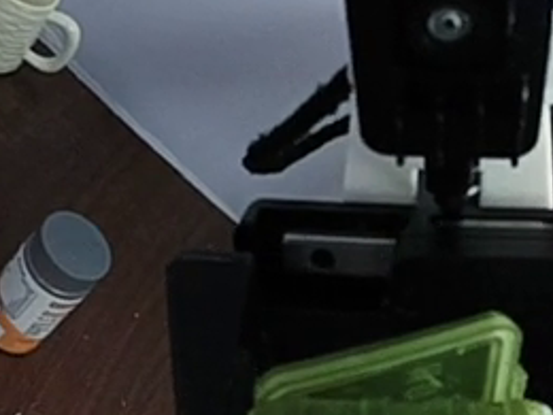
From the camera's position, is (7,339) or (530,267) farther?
(7,339)

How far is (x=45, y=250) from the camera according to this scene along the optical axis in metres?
0.427

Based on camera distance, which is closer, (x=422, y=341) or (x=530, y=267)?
(x=422, y=341)

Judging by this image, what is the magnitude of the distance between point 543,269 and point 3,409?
0.415 m

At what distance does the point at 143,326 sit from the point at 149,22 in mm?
340

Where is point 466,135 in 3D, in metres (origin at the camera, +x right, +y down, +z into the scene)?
(0.039, -0.014, 0.141)

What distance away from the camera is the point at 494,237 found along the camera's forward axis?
15.4cm

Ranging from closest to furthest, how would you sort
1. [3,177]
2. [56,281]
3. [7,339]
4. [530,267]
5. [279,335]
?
[530,267] < [279,335] < [56,281] < [7,339] < [3,177]

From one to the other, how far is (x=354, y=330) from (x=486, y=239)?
38 millimetres

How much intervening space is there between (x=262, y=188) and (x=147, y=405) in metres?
0.333

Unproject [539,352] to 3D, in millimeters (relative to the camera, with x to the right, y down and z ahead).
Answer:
(57, 33, 150)

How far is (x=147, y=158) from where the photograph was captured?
2.440ft

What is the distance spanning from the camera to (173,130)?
81.3cm

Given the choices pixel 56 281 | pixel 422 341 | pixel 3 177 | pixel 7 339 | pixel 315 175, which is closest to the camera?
pixel 422 341

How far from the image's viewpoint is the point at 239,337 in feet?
0.473

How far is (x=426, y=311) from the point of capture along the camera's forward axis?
0.152 meters

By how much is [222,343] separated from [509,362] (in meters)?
0.064

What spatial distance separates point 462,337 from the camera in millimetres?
96

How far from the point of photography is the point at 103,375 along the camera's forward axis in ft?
1.754

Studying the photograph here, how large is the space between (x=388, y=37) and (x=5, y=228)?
49.0cm

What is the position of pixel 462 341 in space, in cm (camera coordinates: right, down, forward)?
(2.5, 1.9, 9.6)

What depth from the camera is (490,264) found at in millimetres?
145

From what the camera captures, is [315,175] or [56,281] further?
[315,175]
